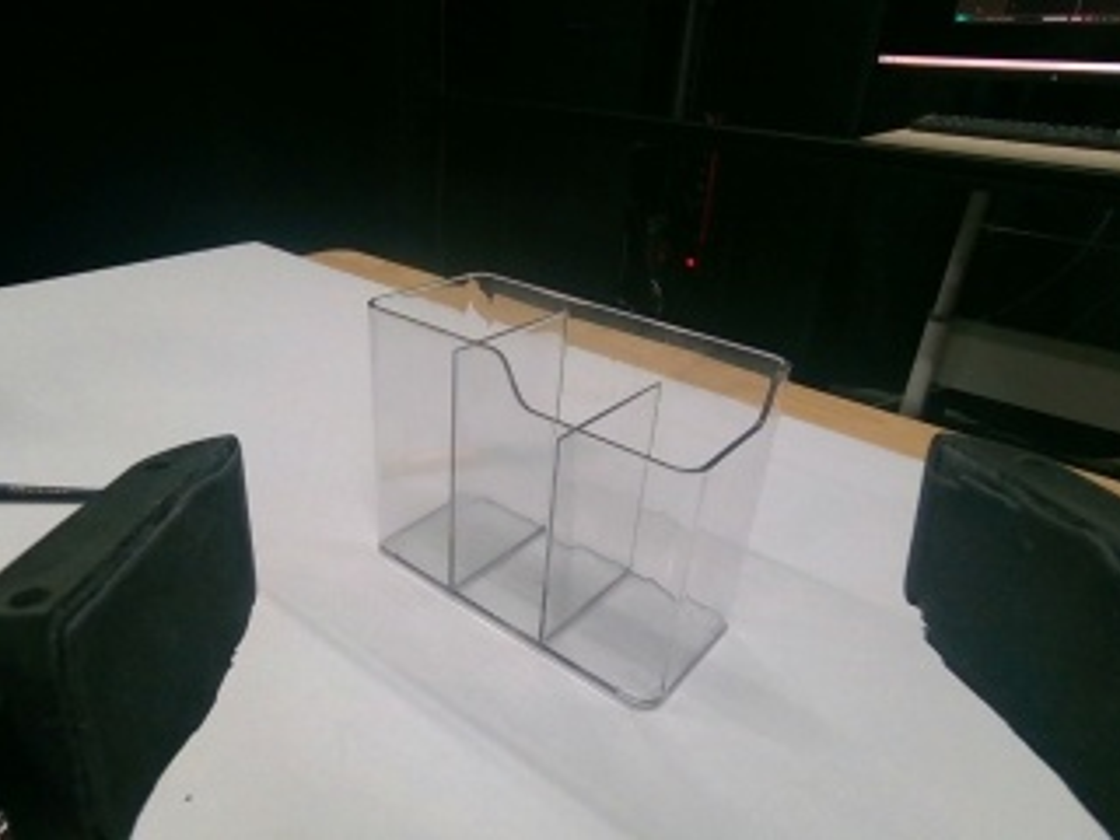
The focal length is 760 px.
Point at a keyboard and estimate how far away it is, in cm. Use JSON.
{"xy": [1062, 134], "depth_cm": 117.8}
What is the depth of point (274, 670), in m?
0.243
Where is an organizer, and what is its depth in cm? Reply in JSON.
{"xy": [575, 481], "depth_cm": 21.8}
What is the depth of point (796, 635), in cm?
27.0
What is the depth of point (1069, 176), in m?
0.872
